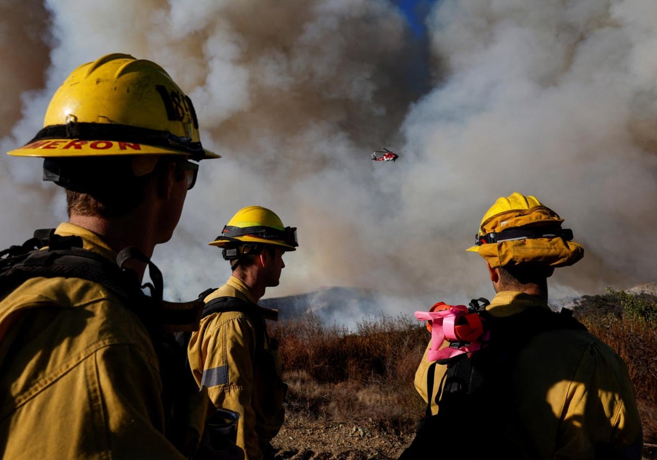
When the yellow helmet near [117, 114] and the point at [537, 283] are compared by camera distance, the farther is the point at [537, 283].
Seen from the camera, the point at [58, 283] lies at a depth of 72.3 centimeters.
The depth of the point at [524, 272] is 104.6 centimeters.
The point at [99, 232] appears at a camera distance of 79.3 centimeters.
